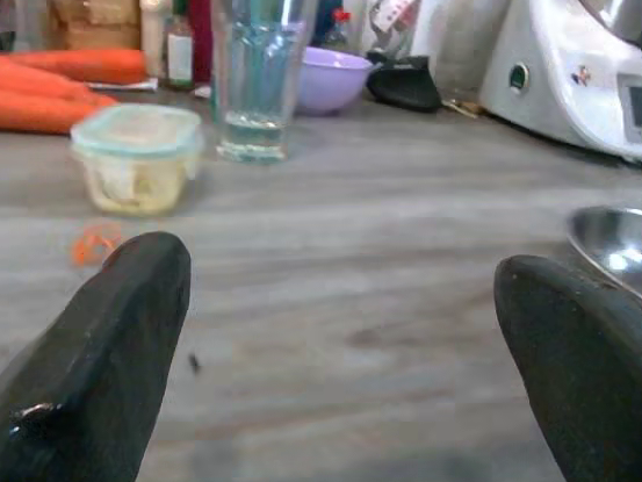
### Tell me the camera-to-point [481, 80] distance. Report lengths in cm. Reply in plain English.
Maybe 73.7 centimetres.

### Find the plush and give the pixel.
I'd need a view that shows the plush, and this one doesn't.

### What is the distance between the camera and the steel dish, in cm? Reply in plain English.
I'd estimate 27.9 centimetres.

